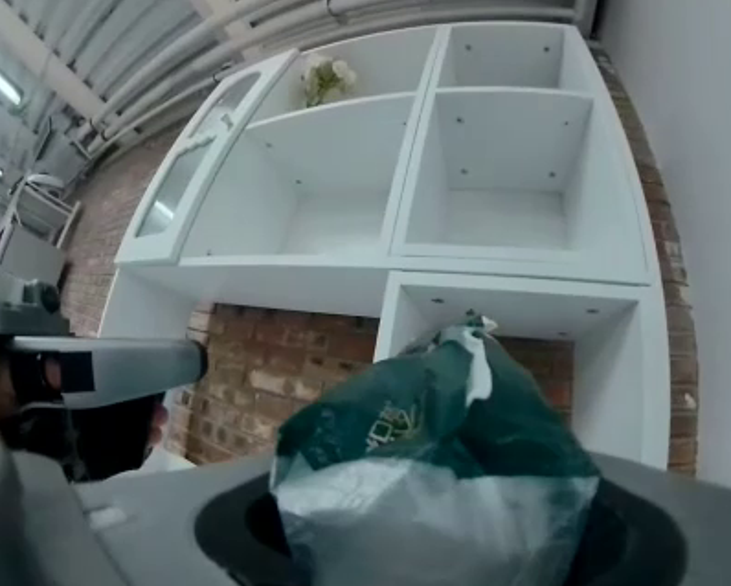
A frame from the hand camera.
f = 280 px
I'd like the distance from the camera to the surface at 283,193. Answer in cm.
73.8 cm.
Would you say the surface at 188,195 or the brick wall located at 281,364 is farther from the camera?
The brick wall located at 281,364.
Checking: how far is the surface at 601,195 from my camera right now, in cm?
30.5 cm.
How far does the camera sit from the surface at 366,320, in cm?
67.3 cm.
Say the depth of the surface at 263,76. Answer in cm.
65.8 cm.
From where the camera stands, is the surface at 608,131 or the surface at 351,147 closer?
The surface at 608,131.
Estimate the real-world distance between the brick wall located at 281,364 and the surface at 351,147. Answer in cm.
55.3 cm.
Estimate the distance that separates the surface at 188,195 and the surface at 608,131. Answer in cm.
75.7 cm.
